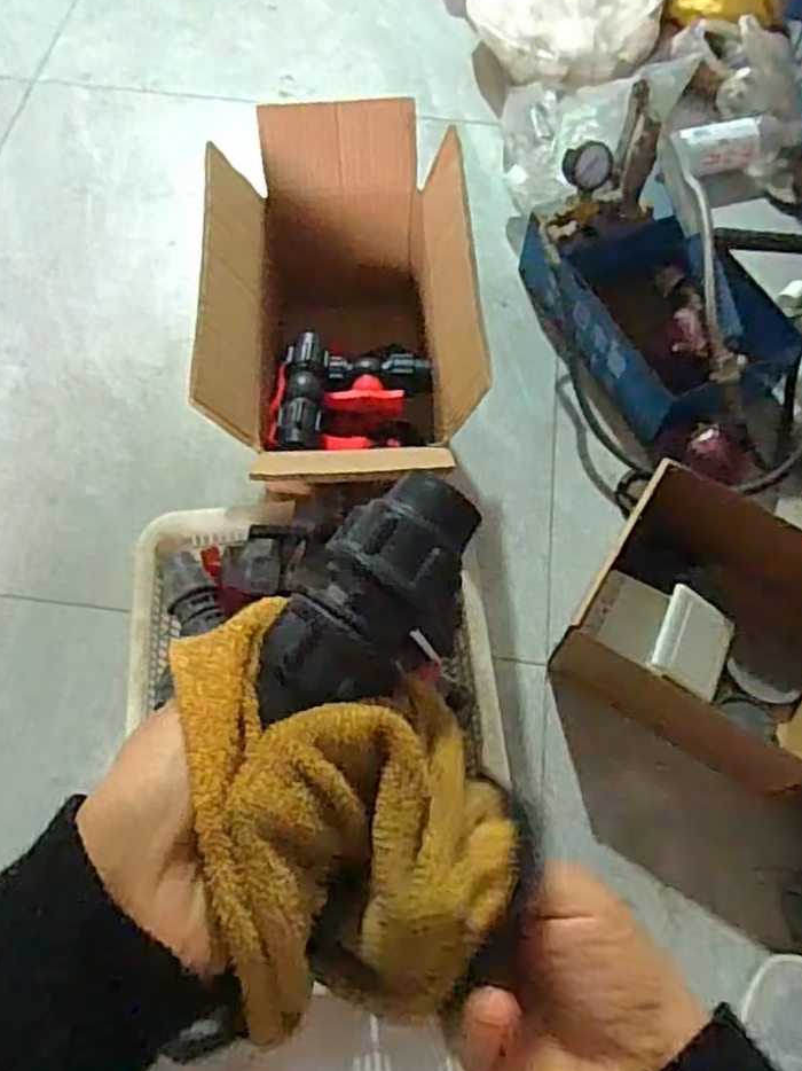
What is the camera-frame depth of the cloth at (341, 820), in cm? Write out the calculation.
Opposite edges: (279, 599), (279, 1044)
Physical span across the view ≈ 14.9 cm
Apparent span = 1044 − 599 = 445 px
Focal length ≈ 830 px
Depth = focal length × physical span / apparent span = 830 × 14.9 / 445 = 27.8 cm
